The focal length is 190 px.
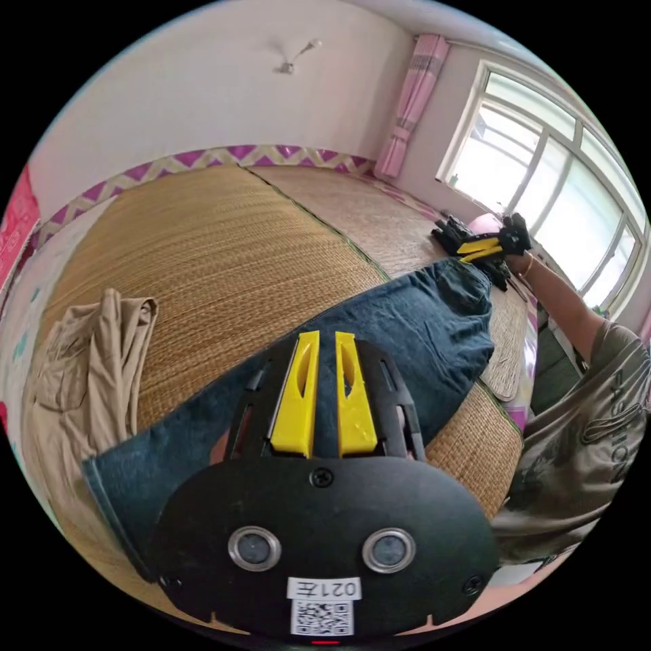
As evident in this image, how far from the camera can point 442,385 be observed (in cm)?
25.6

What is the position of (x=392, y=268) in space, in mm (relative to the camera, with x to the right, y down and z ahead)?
(160, -149, 433)

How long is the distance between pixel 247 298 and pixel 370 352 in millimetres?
235

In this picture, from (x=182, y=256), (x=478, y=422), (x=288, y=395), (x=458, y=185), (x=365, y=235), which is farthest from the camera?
(x=458, y=185)

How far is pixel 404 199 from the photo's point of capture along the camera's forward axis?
3.708ft

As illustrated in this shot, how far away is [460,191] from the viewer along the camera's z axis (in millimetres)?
1098

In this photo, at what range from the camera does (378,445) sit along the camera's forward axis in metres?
0.061

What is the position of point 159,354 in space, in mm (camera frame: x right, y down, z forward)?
(-222, 31, 195)

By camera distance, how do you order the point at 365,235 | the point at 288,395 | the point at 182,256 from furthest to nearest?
the point at 365,235 → the point at 182,256 → the point at 288,395

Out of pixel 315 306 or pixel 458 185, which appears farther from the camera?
pixel 458 185

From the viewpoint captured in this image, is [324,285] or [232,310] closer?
[232,310]

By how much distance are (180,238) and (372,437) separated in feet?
1.740

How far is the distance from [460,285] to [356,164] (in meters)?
1.792

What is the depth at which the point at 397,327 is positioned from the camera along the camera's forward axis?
30.4cm

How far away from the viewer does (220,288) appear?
0.281 metres

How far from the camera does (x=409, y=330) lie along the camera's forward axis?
1.018 ft

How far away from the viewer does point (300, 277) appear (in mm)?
330

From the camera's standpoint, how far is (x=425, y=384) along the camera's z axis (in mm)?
251

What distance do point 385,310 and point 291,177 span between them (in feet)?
3.410

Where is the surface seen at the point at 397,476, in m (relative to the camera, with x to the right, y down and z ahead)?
(0.021, 0.043, 0.045)

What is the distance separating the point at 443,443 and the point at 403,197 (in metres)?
1.576

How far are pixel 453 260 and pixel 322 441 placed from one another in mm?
627
